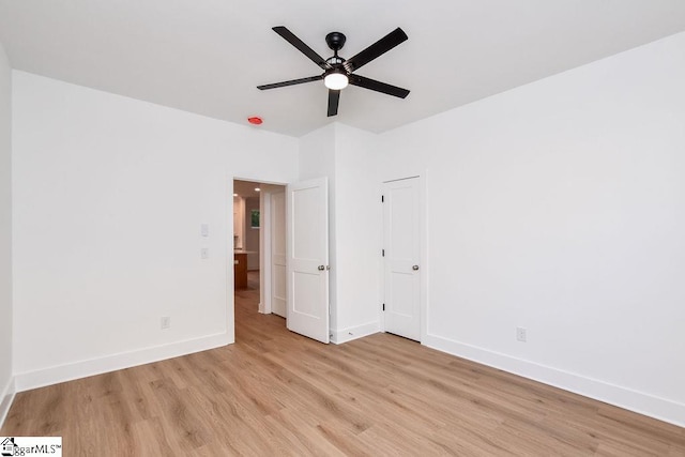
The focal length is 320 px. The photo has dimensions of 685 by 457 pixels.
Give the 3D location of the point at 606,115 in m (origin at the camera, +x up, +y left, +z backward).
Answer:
(0.91, -2.11, -2.53)

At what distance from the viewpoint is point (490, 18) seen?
2.06 m

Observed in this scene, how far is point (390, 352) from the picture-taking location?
356 centimetres

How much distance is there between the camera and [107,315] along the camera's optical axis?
10.1 ft

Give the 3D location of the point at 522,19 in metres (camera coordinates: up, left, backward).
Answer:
(1.37, -1.18, -2.08)

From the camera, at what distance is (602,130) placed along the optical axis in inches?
100

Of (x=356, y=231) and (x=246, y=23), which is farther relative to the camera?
(x=356, y=231)

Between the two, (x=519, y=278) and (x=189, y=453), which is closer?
(x=189, y=453)

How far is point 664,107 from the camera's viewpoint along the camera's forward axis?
7.53 ft

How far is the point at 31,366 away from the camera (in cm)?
272

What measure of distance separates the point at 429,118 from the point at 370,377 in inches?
115

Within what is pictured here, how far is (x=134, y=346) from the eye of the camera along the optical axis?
321 cm

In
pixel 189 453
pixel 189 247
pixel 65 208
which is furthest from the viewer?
pixel 189 247

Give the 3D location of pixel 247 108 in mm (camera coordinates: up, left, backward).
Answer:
(1313, 1038, -3475)

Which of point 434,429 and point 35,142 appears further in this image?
point 35,142

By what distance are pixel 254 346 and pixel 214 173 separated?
82.7 inches

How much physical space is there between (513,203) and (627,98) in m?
1.12

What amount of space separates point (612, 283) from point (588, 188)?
2.53 feet

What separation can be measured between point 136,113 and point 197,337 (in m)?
2.49

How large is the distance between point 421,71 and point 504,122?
3.44 feet

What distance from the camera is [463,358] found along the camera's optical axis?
11.1 feet

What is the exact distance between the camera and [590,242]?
2602 millimetres

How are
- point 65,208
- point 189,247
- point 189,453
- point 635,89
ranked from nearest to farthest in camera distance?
1. point 189,453
2. point 635,89
3. point 65,208
4. point 189,247
